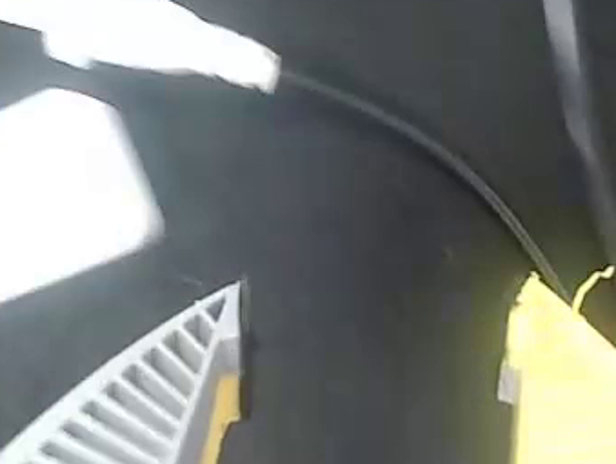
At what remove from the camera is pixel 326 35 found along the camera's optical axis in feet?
0.58

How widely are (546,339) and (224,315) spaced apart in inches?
1.77

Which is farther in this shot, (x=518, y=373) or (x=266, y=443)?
(x=266, y=443)

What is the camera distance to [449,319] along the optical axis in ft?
0.59

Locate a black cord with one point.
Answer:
[409,131]

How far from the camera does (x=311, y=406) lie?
178mm

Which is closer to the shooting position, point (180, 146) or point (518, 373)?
point (518, 373)

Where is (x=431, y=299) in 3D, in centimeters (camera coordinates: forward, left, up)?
(17.9, -2.7, -1.5)

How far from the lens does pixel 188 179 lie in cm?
17.7

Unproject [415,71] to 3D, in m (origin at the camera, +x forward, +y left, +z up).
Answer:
(0.180, -0.024, 0.035)

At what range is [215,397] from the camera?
0.11m

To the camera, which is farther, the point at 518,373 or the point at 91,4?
the point at 91,4

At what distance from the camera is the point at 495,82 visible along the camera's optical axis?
18.0 centimetres

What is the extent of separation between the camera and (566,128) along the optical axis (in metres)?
0.18

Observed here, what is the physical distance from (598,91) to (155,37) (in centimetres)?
9.8

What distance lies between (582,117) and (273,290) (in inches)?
3.08

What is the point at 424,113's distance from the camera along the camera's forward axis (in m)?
0.18
